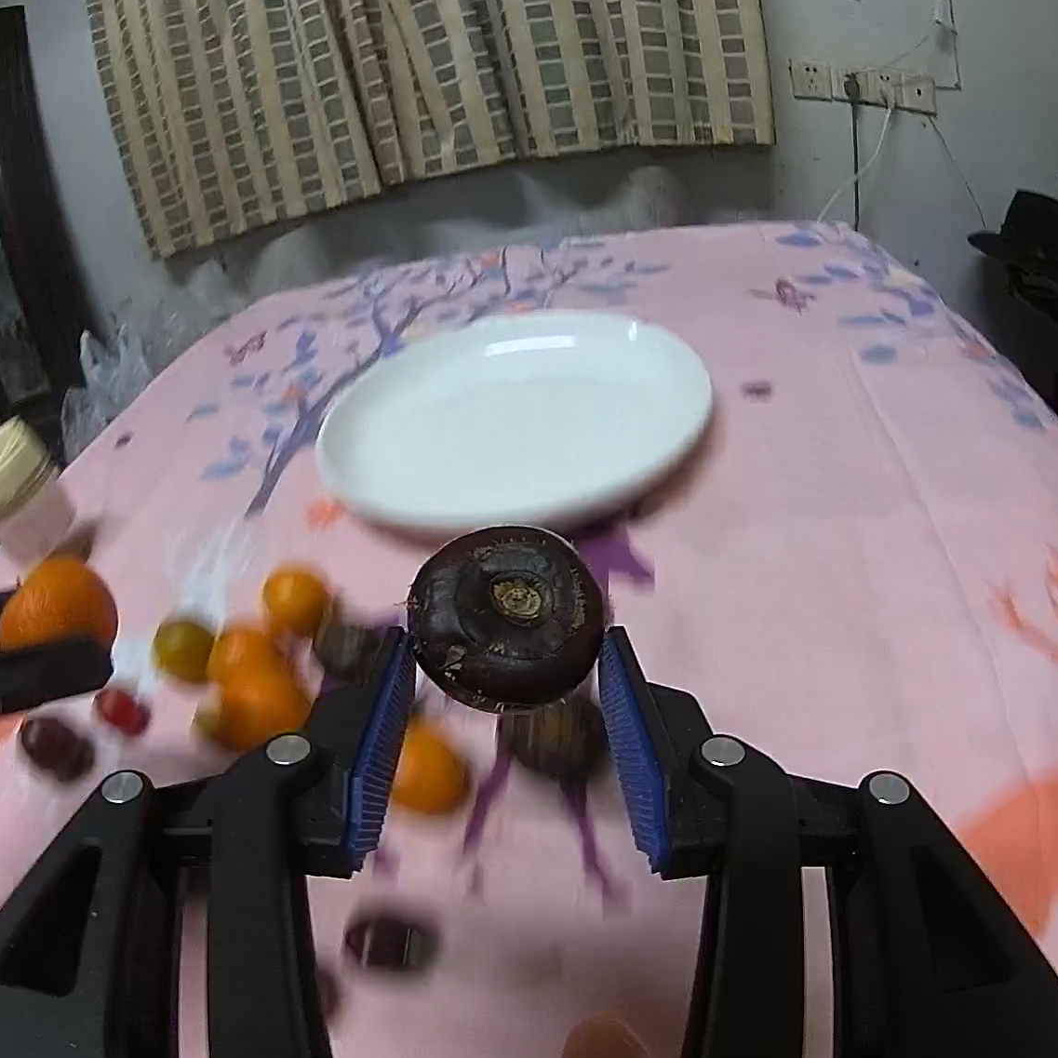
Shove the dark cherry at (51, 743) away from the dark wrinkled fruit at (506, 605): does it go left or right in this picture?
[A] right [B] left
[B]
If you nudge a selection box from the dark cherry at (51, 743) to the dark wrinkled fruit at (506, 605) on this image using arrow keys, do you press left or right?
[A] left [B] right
[B]
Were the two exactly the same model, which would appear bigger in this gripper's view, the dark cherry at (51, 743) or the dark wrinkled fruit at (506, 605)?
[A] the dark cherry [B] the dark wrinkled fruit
[B]
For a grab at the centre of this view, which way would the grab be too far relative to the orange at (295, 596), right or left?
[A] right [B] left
[A]
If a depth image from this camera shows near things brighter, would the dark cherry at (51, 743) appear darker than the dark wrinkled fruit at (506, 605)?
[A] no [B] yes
[B]
